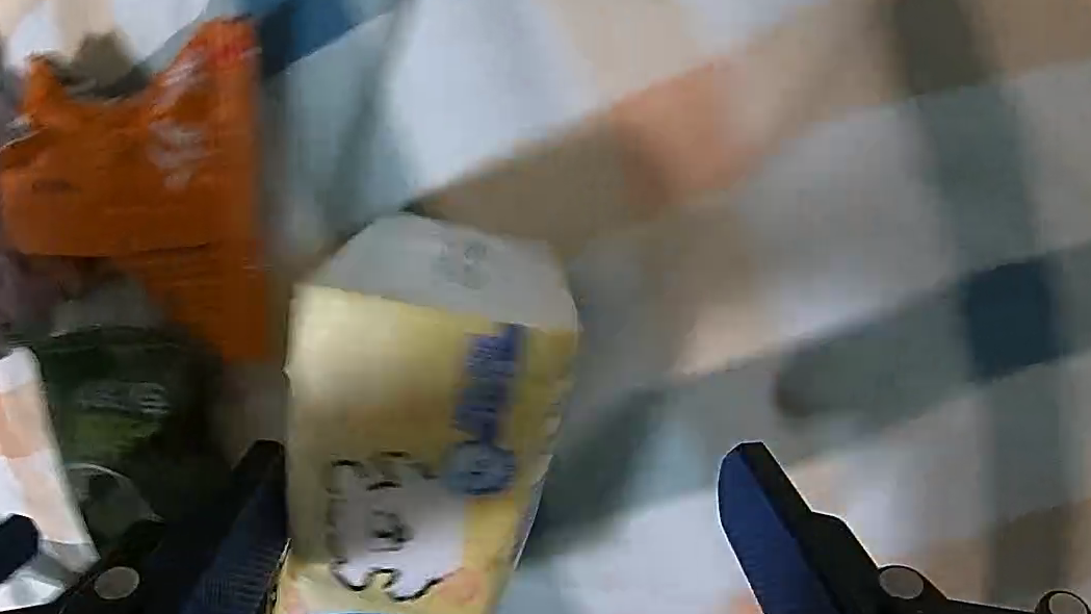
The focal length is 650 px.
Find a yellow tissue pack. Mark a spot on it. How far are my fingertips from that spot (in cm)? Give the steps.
Where the fingertips would meet: at (512, 451), depth ~ 12.9 cm
Yellow tissue pack: at (409, 466), depth ~ 9.4 cm
Forward = object depth - fingertip depth = 9.4 - 12.9 = -3.5 cm
Right of the fingertips ~ -1.6 cm
Down from the fingertips ~ -0.7 cm
Total distance = sqrt(forward**2 + right**2 + down**2) = sqrt((-3.5)**2 + (-1.6)**2 + (-0.7)**2) = 3.9 cm
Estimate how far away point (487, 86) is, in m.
0.136
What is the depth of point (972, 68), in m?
0.107
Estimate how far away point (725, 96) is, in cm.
12.4
